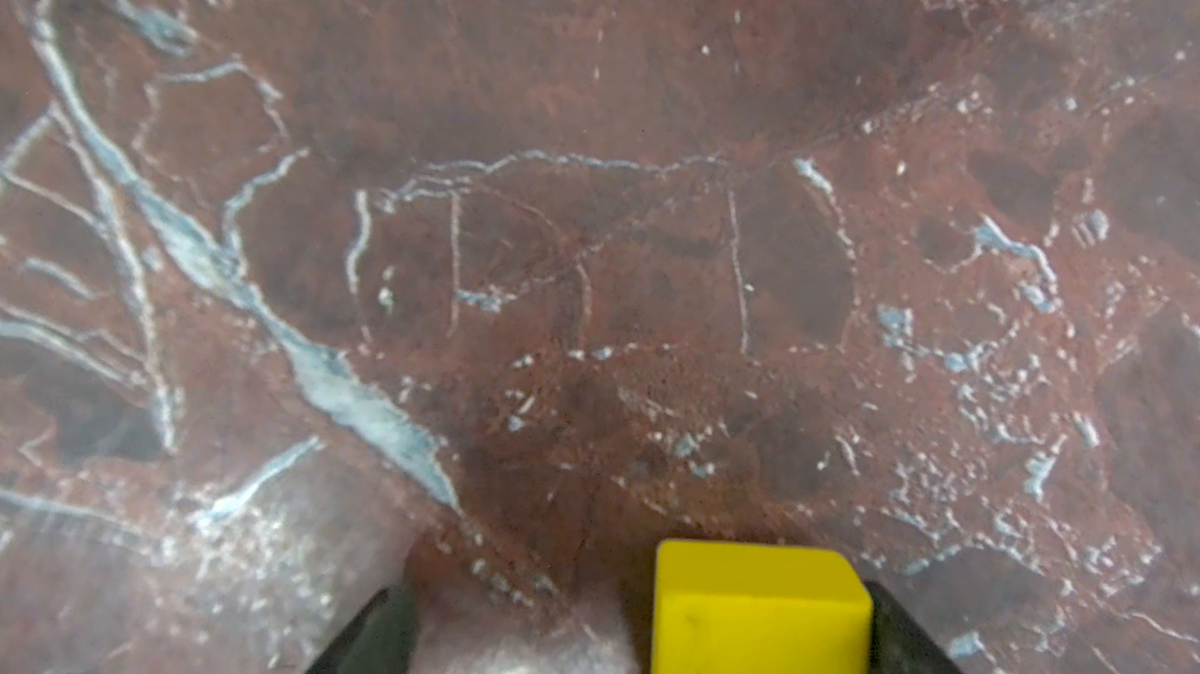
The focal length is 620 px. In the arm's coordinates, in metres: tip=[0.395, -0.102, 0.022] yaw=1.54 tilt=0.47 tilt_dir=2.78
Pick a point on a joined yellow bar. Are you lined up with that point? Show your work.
Joined yellow bar: pixel (761, 612)
Spot straight below the gripper: (629, 611)
Error right in the image ≈ 0.016 m
Error up in the image ≈ 0.006 m
Image right, in the arm's axes = (cos(yaw), sin(yaw)) = (cos(1.54), sin(1.54)) = (0.031, 1.000)
Image up, in the arm's axes = (-sin(yaw), cos(yaw)) = (-1.000, 0.031)
Move = error right × image right + error up × image up = 0.016 × (0.031, 1.000) + 0.006 × (-1.000, 0.031) = (-0.006, 0.016) m
Target = tip + move = (0.395, -0.102) + (-0.006, 0.016) = (0.389, -0.086) m
Distance to move = √((-0.006)² + 0.016²) = 0.017 m
Lined up (within 0.02 m)? 0.017 < 0.02, so yes
